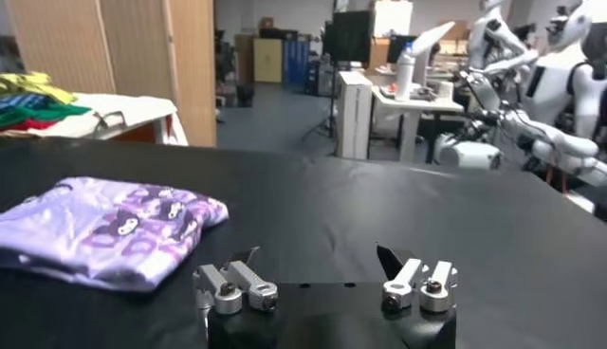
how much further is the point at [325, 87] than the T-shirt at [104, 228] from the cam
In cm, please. 589 cm
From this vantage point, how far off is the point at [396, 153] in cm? 320 cm
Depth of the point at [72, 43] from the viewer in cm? 206 cm
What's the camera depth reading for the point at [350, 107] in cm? 135 cm
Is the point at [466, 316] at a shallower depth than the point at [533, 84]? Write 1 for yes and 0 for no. 1
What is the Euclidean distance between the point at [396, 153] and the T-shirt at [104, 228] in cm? 307 cm
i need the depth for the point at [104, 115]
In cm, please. 101 cm
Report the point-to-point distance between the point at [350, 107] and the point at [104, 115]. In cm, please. 92 cm
